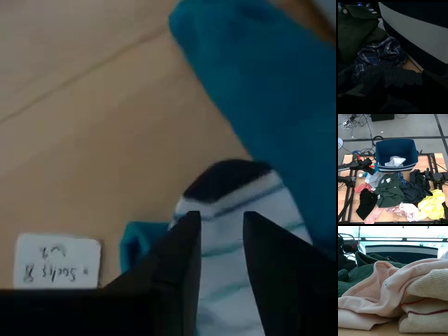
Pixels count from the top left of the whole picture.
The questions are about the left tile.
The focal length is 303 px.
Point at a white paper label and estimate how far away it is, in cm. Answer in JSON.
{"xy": [59, 261], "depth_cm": 16.1}
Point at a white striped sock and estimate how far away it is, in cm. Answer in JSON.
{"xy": [220, 271], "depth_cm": 15.1}
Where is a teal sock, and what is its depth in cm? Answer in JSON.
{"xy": [286, 103], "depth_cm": 16.1}
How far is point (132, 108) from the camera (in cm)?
16.7
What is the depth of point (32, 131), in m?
0.167
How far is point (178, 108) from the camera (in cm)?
16.7
